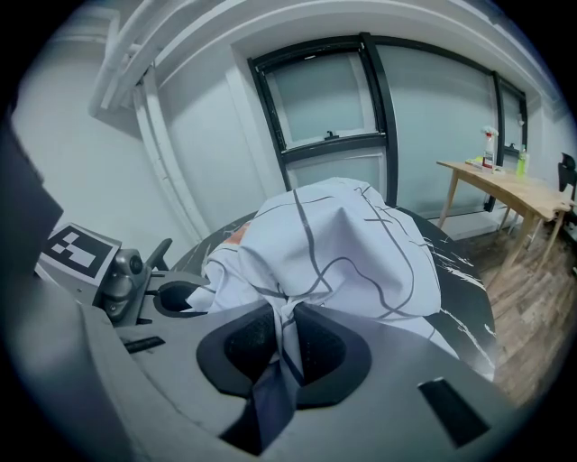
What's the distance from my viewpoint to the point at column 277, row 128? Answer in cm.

91.3cm.

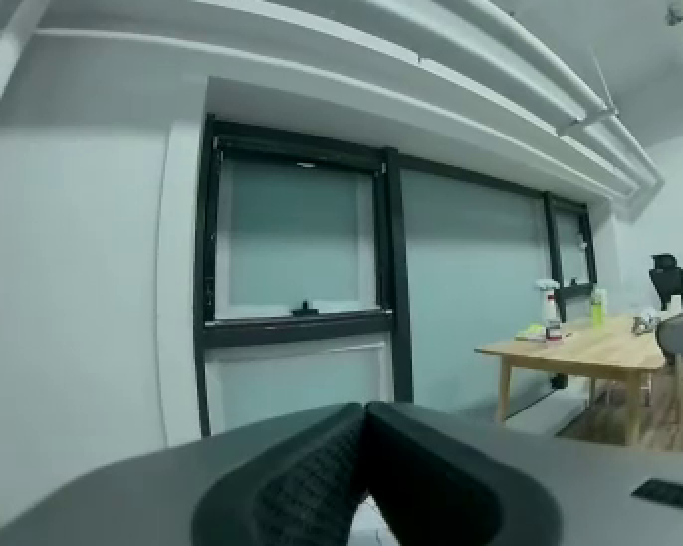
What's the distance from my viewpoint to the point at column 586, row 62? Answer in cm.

212.3cm.

